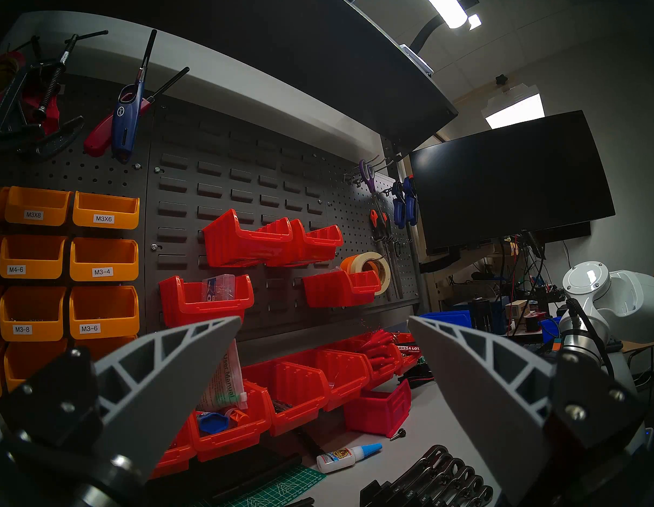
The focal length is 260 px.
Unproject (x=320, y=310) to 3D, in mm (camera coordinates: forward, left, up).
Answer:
(670, 15, -148)

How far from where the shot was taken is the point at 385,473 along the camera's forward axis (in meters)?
0.343

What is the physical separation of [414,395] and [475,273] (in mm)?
1376

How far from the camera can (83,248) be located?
0.319 meters

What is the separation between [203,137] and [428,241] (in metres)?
0.711

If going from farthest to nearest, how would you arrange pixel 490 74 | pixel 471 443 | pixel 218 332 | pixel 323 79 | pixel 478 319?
1. pixel 490 74
2. pixel 478 319
3. pixel 323 79
4. pixel 471 443
5. pixel 218 332

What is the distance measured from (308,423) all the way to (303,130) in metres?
0.905

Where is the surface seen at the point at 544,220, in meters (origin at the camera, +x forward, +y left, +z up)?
(0.719, -0.660, 0.097)

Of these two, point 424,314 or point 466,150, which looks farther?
point 424,314

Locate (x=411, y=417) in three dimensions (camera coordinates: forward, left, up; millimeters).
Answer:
(513, -175, -340)

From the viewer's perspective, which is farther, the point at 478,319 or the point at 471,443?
the point at 478,319

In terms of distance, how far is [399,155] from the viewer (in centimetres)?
107.3

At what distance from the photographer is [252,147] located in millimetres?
628

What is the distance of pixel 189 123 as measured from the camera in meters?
0.523

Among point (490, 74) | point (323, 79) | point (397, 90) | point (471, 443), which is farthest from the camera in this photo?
point (490, 74)

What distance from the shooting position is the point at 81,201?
31.5cm

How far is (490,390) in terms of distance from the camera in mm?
63

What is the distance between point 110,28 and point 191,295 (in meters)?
0.765

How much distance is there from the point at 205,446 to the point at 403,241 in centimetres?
91.9

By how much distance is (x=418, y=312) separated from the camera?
103.4 centimetres

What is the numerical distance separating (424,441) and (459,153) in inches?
32.58

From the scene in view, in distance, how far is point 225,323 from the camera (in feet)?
0.309

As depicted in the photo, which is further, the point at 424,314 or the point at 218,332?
the point at 424,314
